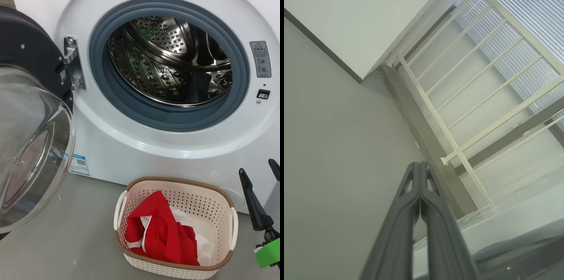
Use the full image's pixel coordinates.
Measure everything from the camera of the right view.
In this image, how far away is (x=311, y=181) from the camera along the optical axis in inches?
28.60

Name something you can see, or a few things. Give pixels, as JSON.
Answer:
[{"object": "white railing", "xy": [482, 116]}]

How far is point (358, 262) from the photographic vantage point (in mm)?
682

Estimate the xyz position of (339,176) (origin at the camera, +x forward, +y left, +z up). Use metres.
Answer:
(0.853, 0.390, -0.171)

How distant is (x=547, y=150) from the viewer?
1.14 m

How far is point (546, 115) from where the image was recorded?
115.0 cm

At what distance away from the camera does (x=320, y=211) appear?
27.12 inches

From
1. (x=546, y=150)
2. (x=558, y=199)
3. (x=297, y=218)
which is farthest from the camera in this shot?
(x=546, y=150)

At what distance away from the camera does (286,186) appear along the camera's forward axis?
638 millimetres

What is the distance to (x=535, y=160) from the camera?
1166 mm

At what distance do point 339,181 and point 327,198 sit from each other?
10.6 centimetres

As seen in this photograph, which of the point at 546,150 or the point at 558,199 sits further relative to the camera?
the point at 546,150

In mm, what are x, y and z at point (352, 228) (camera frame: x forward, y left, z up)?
(756, 297, -367)

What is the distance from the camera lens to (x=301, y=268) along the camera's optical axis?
532 mm

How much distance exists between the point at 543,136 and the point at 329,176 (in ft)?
3.97

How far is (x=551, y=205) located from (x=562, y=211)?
0.02 metres

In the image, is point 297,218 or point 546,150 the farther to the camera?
point 546,150

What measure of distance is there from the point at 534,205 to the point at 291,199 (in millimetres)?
744
